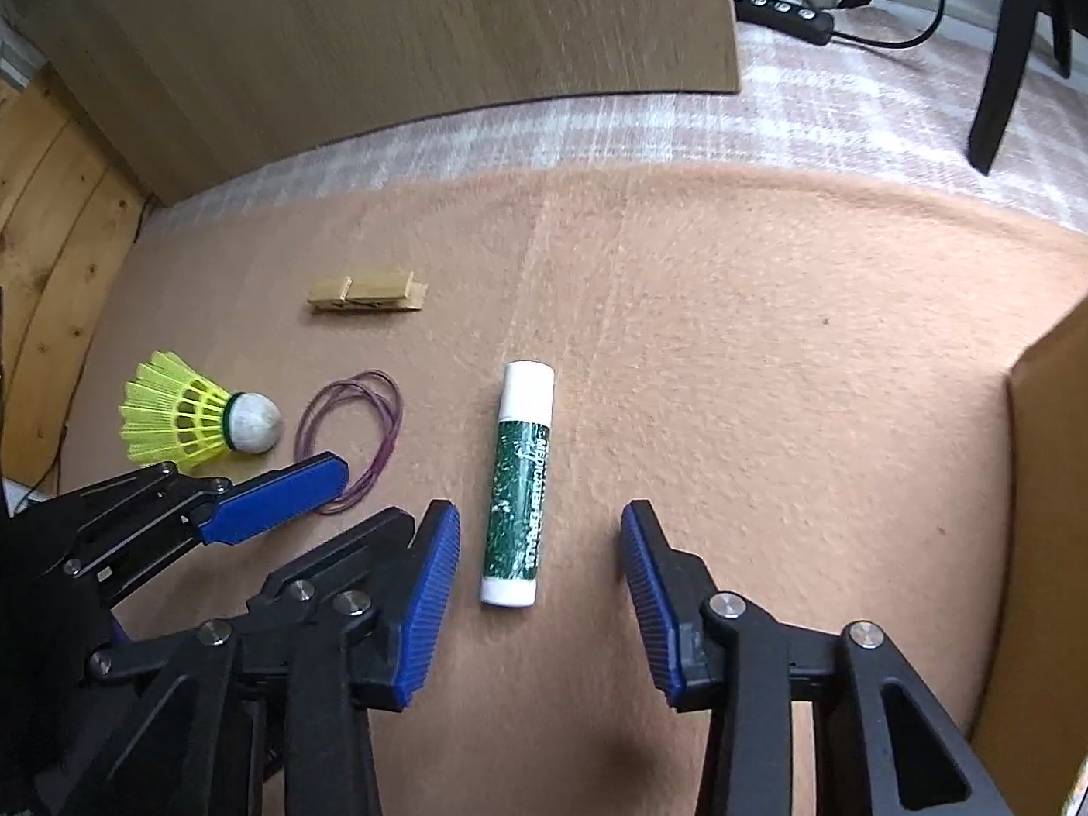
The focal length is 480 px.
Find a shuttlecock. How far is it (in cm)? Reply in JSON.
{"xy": [199, 426], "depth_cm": 17.0}
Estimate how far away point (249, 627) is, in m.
0.073
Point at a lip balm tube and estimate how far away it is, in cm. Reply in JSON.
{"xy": [522, 484], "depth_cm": 13.0}
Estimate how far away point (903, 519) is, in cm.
10.0
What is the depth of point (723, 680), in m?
0.061
